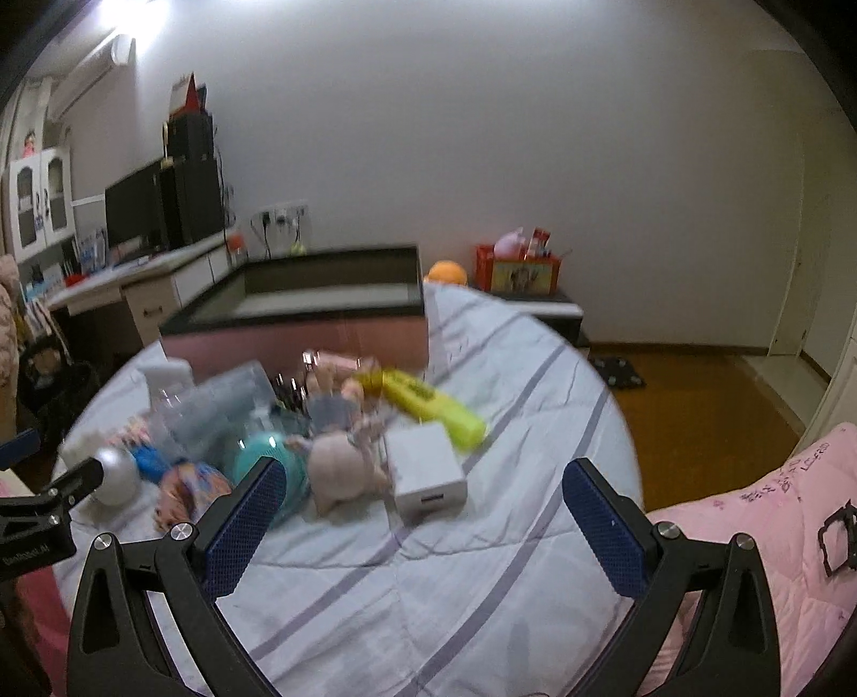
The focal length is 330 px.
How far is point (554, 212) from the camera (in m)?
1.251
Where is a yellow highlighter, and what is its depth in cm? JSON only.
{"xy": [403, 390], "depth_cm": 24.4}
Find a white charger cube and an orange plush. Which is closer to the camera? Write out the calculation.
White charger cube: pixel (427, 475), depth ≈ 16.9 cm
Orange plush: pixel (444, 272), depth ≈ 113.9 cm
Compare the depths: 16.9 < 113.9
Closer: white charger cube
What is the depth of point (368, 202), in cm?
123.6
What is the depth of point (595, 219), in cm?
125.4
